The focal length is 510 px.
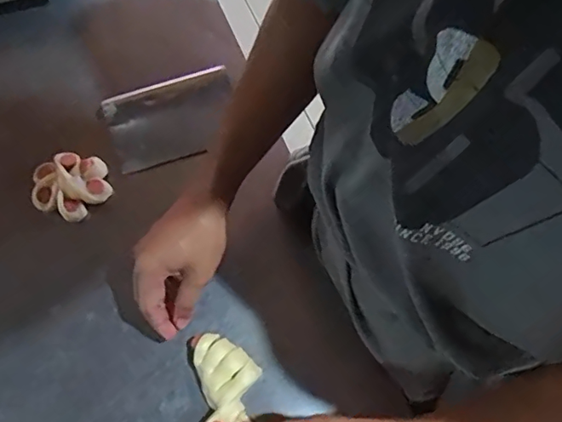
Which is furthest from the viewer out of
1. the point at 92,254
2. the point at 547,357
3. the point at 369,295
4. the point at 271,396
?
the point at 92,254

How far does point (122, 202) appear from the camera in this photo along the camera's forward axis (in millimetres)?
577

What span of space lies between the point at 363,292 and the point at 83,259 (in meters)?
0.31

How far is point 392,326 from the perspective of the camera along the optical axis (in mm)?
431

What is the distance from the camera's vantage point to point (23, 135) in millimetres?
645

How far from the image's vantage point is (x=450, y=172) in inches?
10.86

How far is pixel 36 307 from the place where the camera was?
53.3 cm

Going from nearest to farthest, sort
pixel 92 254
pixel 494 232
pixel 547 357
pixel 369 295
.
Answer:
pixel 494 232, pixel 547 357, pixel 369 295, pixel 92 254

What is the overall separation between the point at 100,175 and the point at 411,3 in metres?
0.43

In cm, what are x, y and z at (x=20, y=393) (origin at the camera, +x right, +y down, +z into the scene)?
(-25.9, 18.1, 50.4)

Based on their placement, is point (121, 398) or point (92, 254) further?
point (92, 254)

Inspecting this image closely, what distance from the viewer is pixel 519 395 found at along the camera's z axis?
35.4cm

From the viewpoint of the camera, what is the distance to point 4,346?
51.6 cm

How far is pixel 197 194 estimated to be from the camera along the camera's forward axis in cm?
46.1

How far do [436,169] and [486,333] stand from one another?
0.14 m

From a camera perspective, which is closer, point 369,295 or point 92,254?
point 369,295

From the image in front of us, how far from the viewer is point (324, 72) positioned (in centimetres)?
37.1

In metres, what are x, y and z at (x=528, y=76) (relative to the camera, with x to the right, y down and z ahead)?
(0.104, -0.056, 0.214)

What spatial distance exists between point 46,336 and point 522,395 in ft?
1.46

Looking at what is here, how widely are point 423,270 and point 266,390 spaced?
0.24 m

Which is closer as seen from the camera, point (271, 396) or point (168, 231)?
point (168, 231)

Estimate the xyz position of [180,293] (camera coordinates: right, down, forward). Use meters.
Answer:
(-0.093, 0.077, 0.471)

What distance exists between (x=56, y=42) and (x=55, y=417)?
1.504ft
